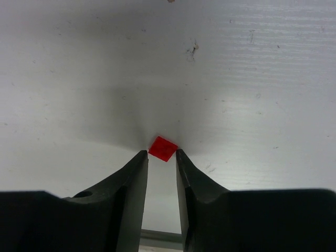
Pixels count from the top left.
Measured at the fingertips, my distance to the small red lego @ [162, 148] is 0.004 metres.
